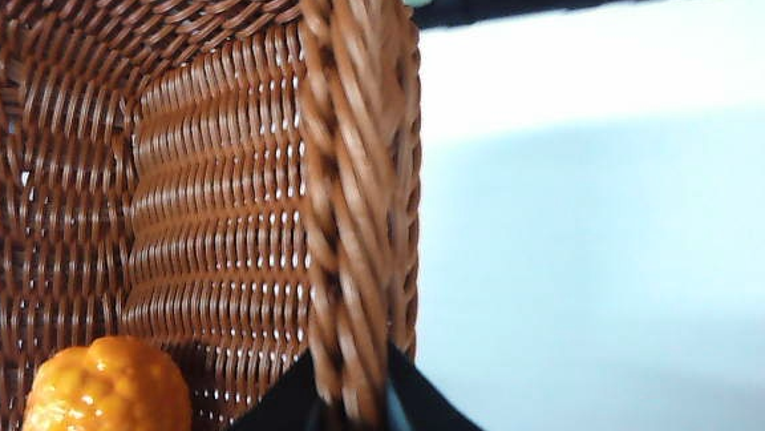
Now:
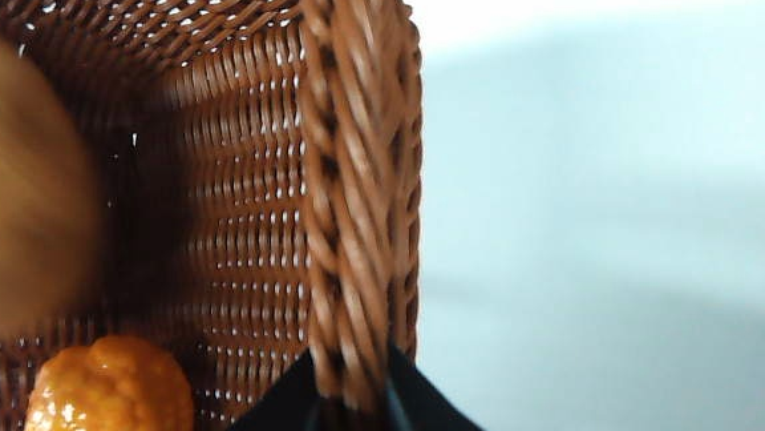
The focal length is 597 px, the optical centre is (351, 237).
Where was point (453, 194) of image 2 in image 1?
hidden
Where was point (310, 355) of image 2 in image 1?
on the gripper
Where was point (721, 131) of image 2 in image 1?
[604, 331]
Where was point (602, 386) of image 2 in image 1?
out of view
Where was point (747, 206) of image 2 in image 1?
[627, 399]
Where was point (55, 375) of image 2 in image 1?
moved
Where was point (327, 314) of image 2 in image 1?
moved
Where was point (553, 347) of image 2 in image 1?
out of view
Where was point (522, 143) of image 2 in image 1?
[447, 333]
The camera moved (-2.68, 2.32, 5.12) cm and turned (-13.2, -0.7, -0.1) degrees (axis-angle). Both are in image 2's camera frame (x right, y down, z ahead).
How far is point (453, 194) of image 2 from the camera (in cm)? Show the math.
Same point in image 1: hidden, so can't triangulate
Estimated depth: about 32.2 cm
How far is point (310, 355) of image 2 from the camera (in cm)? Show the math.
Same point in image 1: it moves with the camera, so can't triangulate
Estimated depth: about 11.6 cm
